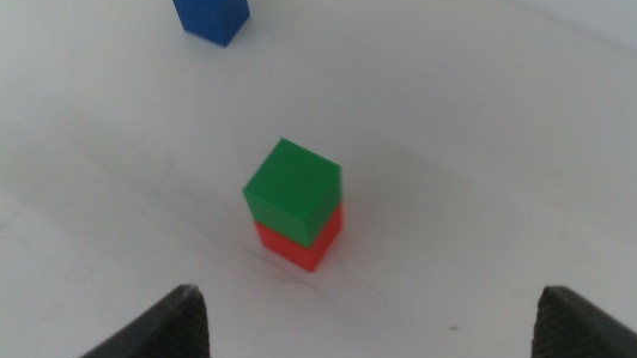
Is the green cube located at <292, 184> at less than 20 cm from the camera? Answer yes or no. No.
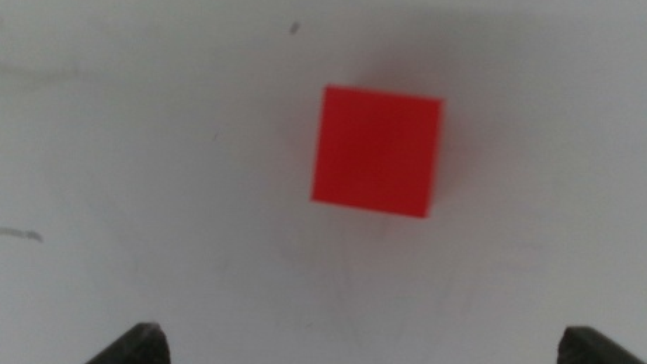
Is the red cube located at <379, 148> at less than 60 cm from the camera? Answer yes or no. Yes.
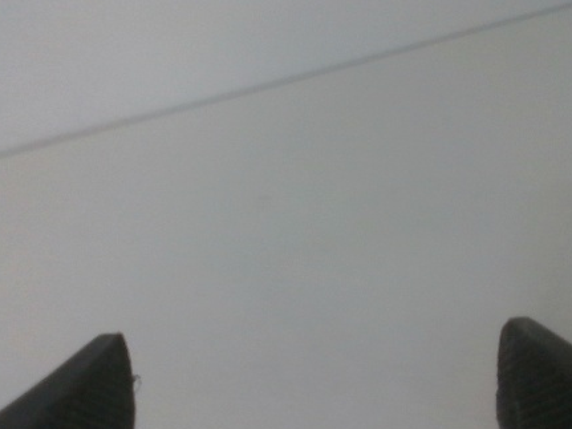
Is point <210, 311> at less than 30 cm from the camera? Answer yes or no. No.
